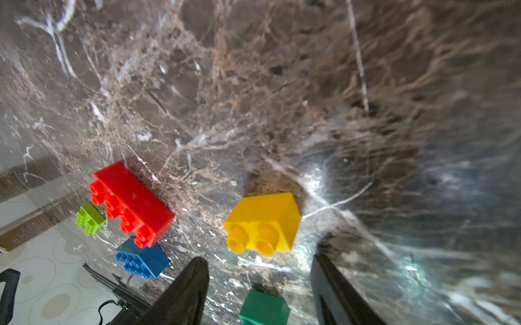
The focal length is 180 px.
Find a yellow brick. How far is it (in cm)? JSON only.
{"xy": [263, 222], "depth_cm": 8.0}
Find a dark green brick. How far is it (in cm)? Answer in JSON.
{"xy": [263, 308], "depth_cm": 13.4}
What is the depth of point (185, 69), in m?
0.083
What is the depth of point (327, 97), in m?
0.063
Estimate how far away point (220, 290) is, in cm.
18.2
